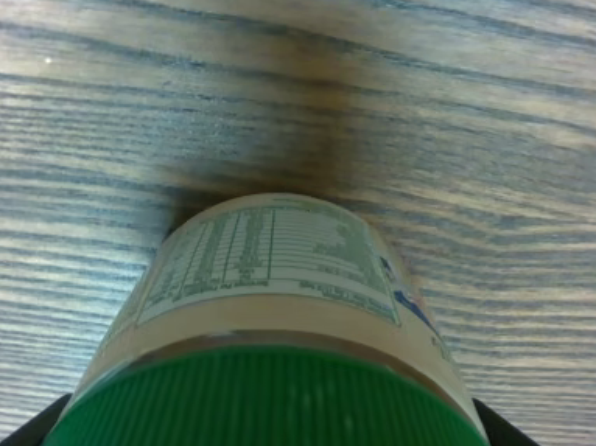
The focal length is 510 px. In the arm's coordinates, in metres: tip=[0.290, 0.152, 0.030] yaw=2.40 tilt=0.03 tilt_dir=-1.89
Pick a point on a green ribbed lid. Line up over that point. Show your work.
Green ribbed lid: at (252, 432)
Spot straight below the gripper: (283, 317)
Offset right in the image ≈ -0.002 m
Offset up in the image ≈ 0.029 m (measured in the arm's xy plane; from this camera angle, the point appears below the landing spot)
Image right, in the arm's axes = (cos(yaw), sin(yaw)) = (cos(2.40), sin(2.40)) = (-0.737, 0.675)
Image up, in the arm's axes = (-sin(yaw), cos(yaw)) = (-0.675, -0.737)
Move = offset right · image right + offset up · image up = -0.002 · (-0.737, 0.675) + 0.029 · (-0.675, -0.737) = (-0.018, -0.023) m
Target = tip + move = (0.290, 0.152) + (-0.018, -0.023) = (0.272, 0.129) m
Distance to move = √((-0.018)² + (-0.023)²) = 0.029 m
Lined up already (within 0.02 m)? 0.029 ≥ 0.02, so no
